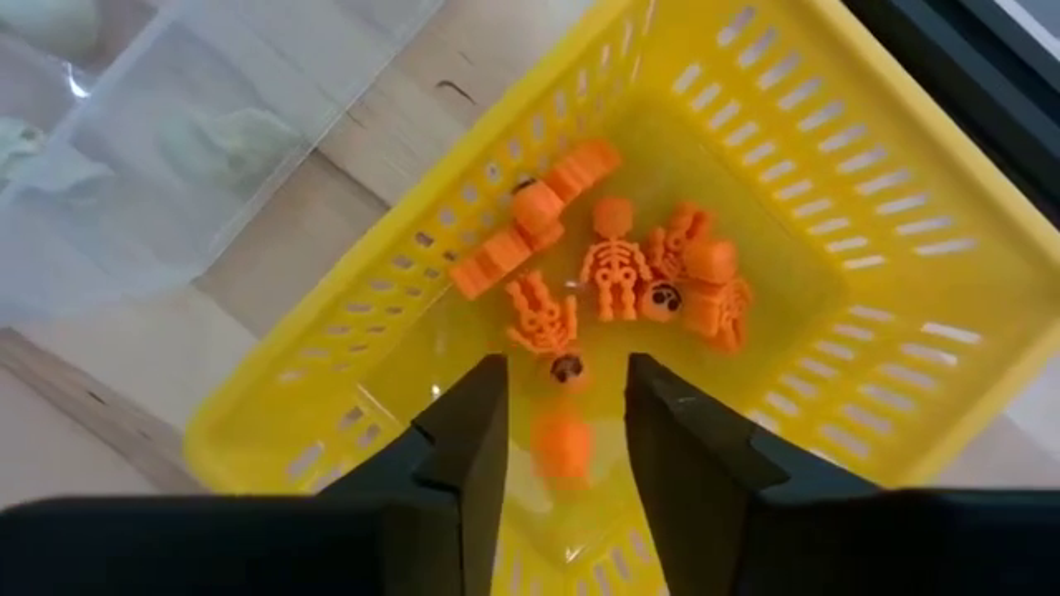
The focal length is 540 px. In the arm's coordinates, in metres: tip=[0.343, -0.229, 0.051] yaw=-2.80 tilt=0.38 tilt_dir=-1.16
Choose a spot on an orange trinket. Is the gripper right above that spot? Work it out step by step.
Orange trinket: pixel (563, 446)
Where the gripper would land: (569, 367)
Gap right in the picture ≈ -0.001 m
Gap up in the picture ≈ -0.023 m
Picture right, in the arm's axes = (cos(yaw), sin(yaw)) = (cos(-2.80), sin(-2.80)) = (-0.942, -0.335)
Picture up, in the arm's axes = (-sin(yaw), cos(yaw)) = (0.335, -0.942)
Move = gap right * picture right + gap up * picture up = -0.001 * (-0.942, -0.335) + (-0.023) * (0.335, -0.942) = (-0.007, 0.022) m
New position = tip + move = (0.343, -0.229) + (-0.007, 0.022) = (0.336, -0.207) m
Length of the move = sqrt((-0.007)^2 + 0.022^2) = 0.023 m
Lined up (within 0.02 m)? 0.023 >= 0.02, so no
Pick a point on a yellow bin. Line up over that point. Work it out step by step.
Yellow bin: pixel (862, 249)
Where the gripper would land: (569, 367)
Gap right in the picture ≈ 0.080 m
Gap up in the picture ≈ 0.032 m
Picture right, in the arm's axes = (cos(yaw), sin(yaw)) = (cos(-2.80), sin(-2.80)) = (-0.942, -0.335)
Picture up, in the arm's axes = (-sin(yaw), cos(yaw)) = (0.335, -0.942)
Move = gap right * picture right + gap up * picture up = 0.080 * (-0.942, -0.335) + 0.032 * (0.335, -0.942) = (-0.065, -0.057) m
New position = tip + move = (0.343, -0.229) + (-0.065, -0.057) = (0.278, -0.286) m
Length of the move = sqrt((-0.065)^2 + (-0.057)^2) = 0.086 m
Already lined up (within 0.02 m)? 0.086 >= 0.02, so no
